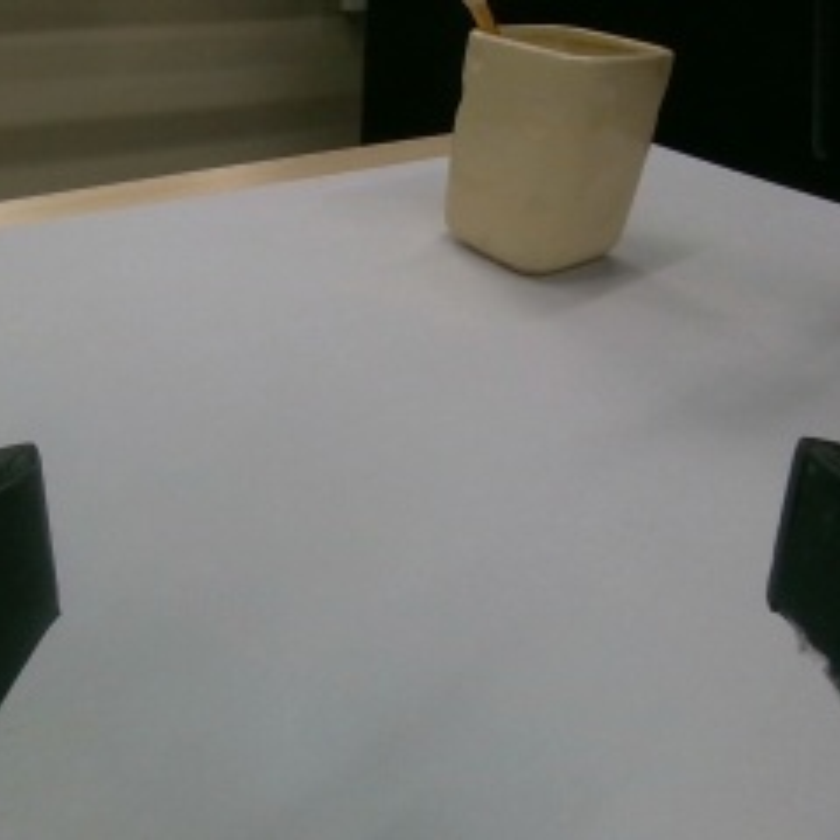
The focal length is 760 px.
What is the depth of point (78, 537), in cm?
23.1
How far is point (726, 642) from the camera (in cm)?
21.6
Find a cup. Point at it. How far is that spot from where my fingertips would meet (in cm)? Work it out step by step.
Where the fingertips would meet: at (401, 471), depth ≈ 11.4 cm
Cup: at (565, 85), depth ≈ 34.9 cm
Forward = object depth - fingertip depth = 34.9 - 11.4 = 23.5 cm
Right of the fingertips ≈ 9.6 cm
Down from the fingertips ≈ -16.2 cm
Total distance = √(forward² + right² + down²) = √(23.5² + 9.6² + (-16.2)²) = 30.1 cm
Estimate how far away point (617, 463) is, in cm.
28.1
